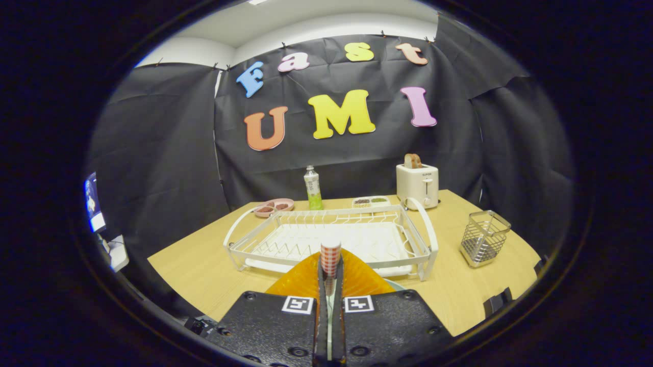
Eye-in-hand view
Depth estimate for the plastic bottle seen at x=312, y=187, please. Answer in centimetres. 65.4 cm
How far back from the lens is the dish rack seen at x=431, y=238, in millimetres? 216 mm
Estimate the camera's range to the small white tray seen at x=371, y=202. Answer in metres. 0.689 m
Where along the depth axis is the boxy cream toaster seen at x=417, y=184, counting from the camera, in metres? 0.518 m
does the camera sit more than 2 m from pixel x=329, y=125 no
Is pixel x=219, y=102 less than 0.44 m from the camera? no
